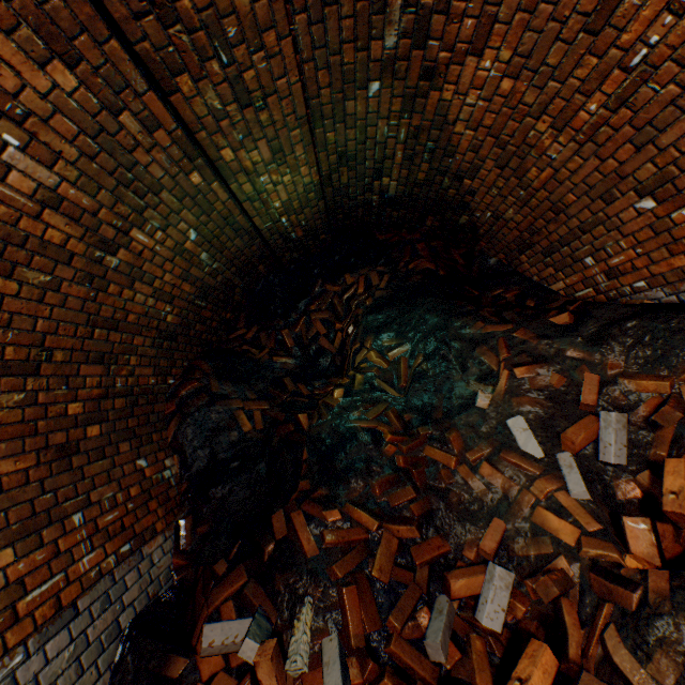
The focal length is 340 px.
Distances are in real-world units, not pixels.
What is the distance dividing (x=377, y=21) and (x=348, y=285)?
2.91 m

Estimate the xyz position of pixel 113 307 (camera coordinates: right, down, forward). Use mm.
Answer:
(-1837, -280, 2754)

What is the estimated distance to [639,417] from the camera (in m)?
2.25

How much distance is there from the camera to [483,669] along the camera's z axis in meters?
1.85

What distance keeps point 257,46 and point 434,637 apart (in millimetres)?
3458

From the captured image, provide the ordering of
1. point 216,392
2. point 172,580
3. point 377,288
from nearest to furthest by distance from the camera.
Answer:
point 172,580 → point 216,392 → point 377,288

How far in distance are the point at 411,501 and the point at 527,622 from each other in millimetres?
899

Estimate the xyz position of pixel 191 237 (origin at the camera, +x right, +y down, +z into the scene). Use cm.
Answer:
(-143, -100, 324)

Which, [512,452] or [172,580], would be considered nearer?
[512,452]

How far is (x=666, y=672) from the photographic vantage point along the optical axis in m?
1.42

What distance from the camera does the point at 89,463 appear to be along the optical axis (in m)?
2.51

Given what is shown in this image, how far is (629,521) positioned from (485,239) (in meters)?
3.31

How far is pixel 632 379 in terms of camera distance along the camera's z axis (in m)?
2.30

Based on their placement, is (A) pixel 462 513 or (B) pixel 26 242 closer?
(B) pixel 26 242

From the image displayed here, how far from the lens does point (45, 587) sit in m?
1.94

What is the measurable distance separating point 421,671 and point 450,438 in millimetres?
1417

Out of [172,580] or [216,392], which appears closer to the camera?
[172,580]

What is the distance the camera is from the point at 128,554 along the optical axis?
2.55 meters

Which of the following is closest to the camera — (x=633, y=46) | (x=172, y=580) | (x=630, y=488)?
(x=633, y=46)

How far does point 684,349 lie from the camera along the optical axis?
210 cm

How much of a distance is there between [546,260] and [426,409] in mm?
2156

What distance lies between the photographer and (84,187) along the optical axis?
2109 millimetres

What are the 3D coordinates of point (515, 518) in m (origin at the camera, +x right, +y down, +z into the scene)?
(1.13, 1.15, 2.24)
